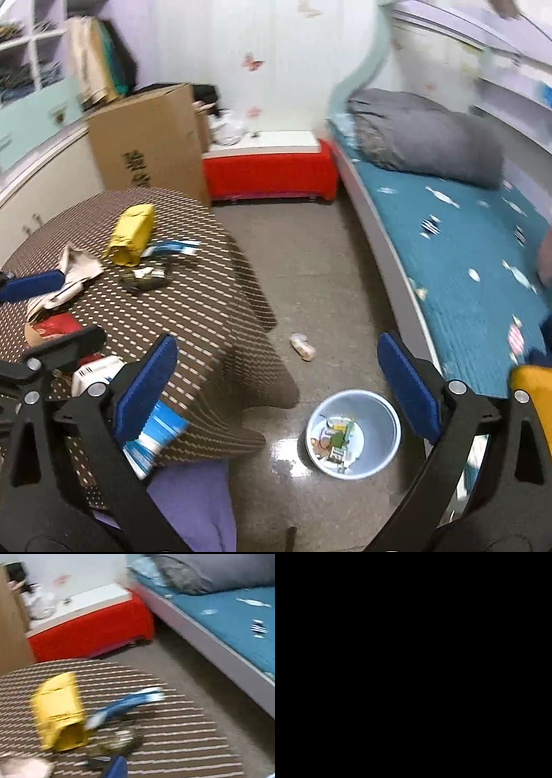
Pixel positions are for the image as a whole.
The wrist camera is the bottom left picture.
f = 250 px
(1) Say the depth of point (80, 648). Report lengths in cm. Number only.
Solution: 148.3
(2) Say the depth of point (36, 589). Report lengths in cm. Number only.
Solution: 137.6
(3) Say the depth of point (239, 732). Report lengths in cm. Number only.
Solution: 101.8
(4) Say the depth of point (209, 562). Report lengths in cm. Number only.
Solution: 117.9
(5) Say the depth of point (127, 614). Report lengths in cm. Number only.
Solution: 149.4
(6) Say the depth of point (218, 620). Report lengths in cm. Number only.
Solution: 101.2
